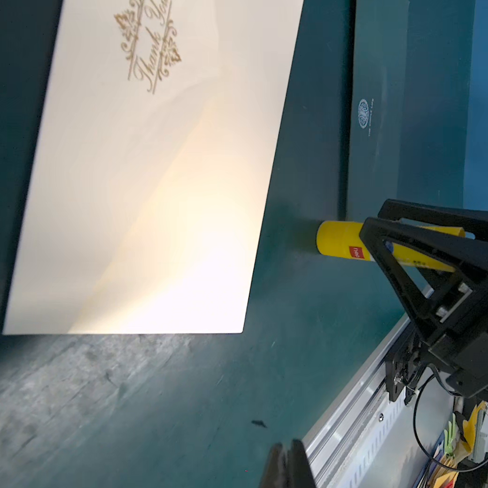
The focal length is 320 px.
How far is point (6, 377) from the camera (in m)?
0.106
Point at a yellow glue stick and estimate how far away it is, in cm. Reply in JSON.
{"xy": [337, 234], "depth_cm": 22.7}
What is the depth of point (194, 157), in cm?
14.6
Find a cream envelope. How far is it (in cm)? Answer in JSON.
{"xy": [175, 44], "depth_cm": 13.2}
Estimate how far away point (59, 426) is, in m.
0.121
